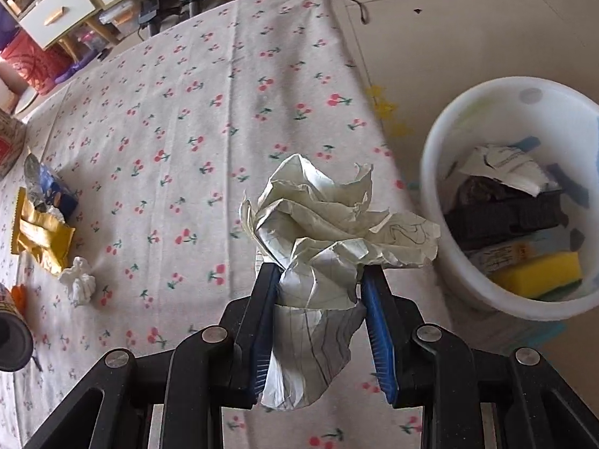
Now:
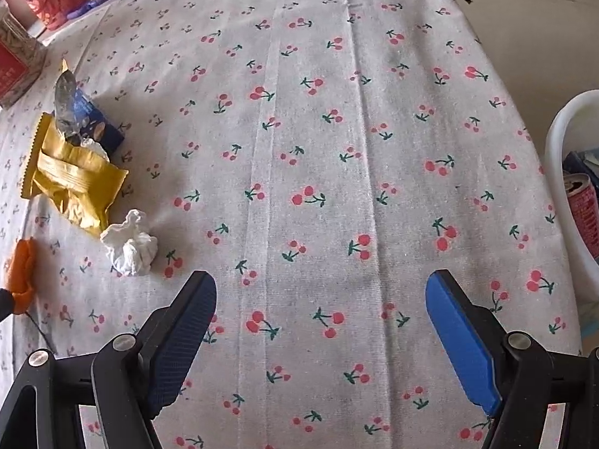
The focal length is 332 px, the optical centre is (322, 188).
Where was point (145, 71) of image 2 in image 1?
[91, 144]
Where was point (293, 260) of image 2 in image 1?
[174, 288]
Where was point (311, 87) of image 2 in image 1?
[194, 144]
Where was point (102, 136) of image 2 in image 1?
[59, 202]
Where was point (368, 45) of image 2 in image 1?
[241, 97]
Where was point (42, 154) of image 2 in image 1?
[21, 220]
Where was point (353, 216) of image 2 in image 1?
[214, 250]
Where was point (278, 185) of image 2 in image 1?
[167, 230]
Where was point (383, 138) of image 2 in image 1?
[240, 181]
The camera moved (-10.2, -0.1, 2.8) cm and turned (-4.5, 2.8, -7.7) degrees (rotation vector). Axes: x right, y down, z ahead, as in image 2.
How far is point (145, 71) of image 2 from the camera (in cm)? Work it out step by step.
Same point in image 1: (91, 144)
Lens distortion: too large to triangulate
Depth ≈ 25.5 cm
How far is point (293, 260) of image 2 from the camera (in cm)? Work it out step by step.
Same point in image 1: (174, 288)
Lens distortion: too large to triangulate
Depth ≈ 17.2 cm
